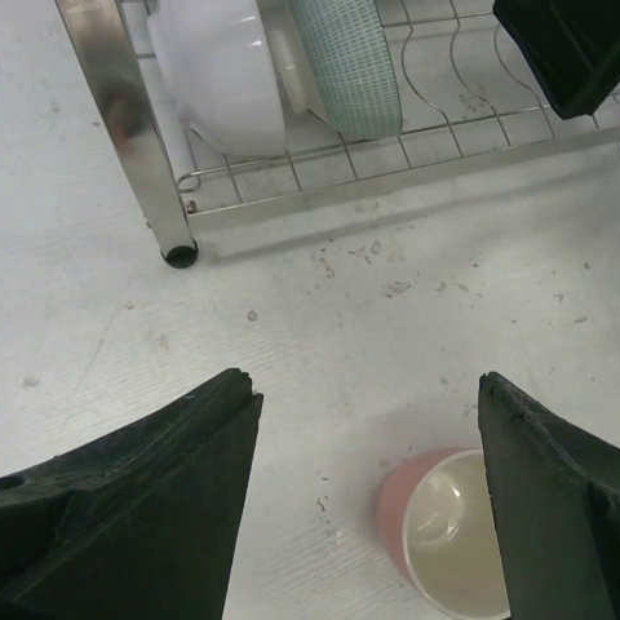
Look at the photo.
A crop window starts centred on the image; to move it farther from the pink mug, should it slide right or left?
Answer:
Left.
From the camera's view, which side of the pink mug, left or right, is nearer to the gripper?
Answer:
Left.
